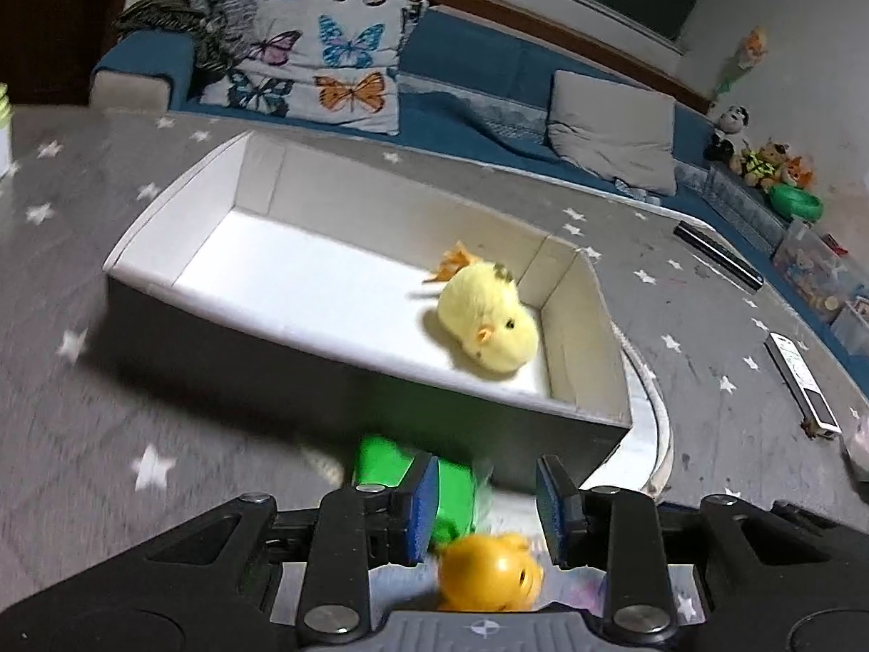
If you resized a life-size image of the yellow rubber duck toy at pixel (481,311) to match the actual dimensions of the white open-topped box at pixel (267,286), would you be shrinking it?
No.

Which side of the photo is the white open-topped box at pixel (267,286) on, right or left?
Left.

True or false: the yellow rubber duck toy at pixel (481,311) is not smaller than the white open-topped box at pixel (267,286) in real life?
False.

